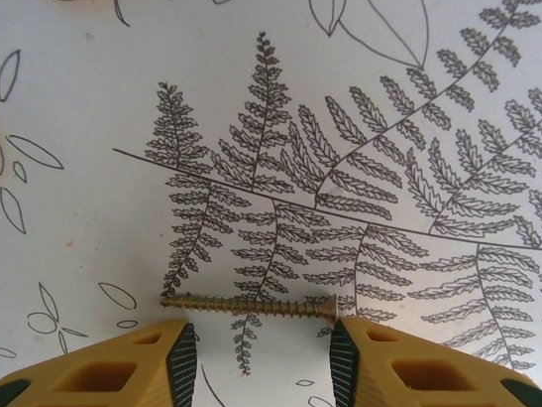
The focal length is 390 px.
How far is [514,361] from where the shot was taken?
0.10 m

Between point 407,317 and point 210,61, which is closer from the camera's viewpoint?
point 210,61

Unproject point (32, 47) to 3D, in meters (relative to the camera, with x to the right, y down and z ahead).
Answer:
(-0.042, -0.027, 0.066)

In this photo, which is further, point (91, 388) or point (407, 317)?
point (407, 317)

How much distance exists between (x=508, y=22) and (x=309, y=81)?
0.04m

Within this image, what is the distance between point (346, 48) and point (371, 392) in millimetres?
58

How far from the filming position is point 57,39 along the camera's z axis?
66 mm

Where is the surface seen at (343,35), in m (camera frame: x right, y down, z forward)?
(0.012, -0.029, 0.066)

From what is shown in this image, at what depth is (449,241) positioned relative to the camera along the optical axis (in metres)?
0.08

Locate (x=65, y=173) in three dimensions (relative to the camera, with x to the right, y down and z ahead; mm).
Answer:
(-41, -6, 76)

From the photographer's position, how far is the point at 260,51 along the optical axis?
6.7 cm

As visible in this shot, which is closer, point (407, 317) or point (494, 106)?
point (494, 106)

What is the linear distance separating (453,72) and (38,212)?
0.09m

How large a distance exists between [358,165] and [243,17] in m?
0.03

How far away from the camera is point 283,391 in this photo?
4.01 inches

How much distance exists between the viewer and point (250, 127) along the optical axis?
73mm

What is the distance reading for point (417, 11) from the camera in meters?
0.07

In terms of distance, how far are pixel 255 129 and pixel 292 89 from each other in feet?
0.03

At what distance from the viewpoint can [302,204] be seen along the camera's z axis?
3.14 inches

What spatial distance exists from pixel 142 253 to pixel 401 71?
63 millimetres

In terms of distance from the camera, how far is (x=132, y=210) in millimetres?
80
